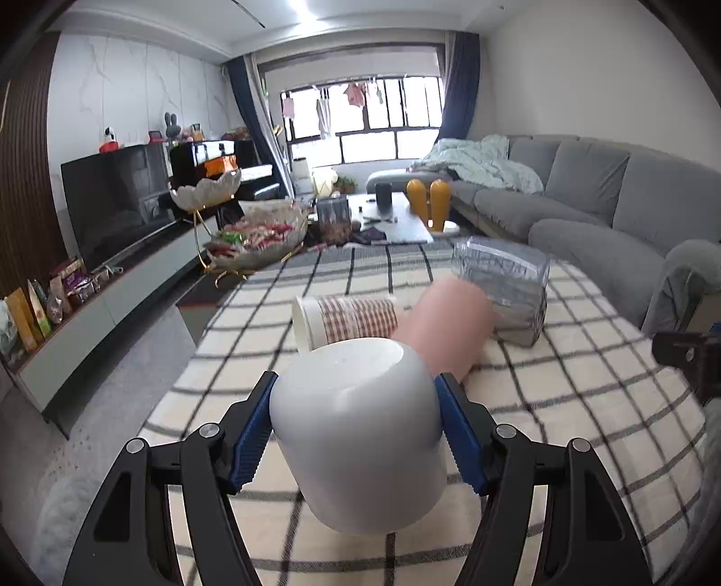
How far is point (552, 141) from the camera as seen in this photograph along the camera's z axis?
1.437 m

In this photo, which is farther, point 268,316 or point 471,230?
point 471,230

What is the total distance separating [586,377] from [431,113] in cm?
488.3

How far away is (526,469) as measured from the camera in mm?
52

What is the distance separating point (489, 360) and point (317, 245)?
631mm

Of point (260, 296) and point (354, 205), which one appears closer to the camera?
point (260, 296)

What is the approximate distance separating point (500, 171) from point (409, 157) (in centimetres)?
294.7

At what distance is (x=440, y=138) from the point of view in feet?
8.990

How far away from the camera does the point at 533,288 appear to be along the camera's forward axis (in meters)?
0.240

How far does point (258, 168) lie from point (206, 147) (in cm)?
66.6

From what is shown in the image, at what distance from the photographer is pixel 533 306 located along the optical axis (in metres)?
0.223

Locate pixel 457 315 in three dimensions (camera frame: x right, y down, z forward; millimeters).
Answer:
(75, 7, 200)

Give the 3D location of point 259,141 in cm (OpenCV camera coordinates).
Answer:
(-119.3, -200.8, 279.8)

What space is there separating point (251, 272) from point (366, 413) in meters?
0.584

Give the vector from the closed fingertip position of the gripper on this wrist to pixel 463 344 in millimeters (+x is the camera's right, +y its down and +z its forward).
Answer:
(78, -7, 61)

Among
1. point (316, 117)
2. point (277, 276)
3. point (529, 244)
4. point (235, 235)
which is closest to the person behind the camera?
point (277, 276)

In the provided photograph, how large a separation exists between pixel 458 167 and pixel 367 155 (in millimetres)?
2734

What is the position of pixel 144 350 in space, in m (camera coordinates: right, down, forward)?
(-1.132, 0.232, 1.138)

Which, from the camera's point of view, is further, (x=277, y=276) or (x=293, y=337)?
(x=277, y=276)

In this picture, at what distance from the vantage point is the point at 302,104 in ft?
11.321

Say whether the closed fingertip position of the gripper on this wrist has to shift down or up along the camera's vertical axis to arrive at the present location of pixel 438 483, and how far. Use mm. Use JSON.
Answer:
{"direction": "down", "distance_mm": 38}

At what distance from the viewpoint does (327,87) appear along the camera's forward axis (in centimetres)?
331.9

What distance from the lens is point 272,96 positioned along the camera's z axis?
3187 millimetres

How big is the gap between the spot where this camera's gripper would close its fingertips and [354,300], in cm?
11.5

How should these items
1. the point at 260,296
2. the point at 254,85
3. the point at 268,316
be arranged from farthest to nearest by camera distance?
1. the point at 254,85
2. the point at 260,296
3. the point at 268,316

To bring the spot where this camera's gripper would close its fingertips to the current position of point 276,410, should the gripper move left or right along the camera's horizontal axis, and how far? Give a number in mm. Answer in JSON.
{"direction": "left", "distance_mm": 27}

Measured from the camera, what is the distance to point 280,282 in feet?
1.385
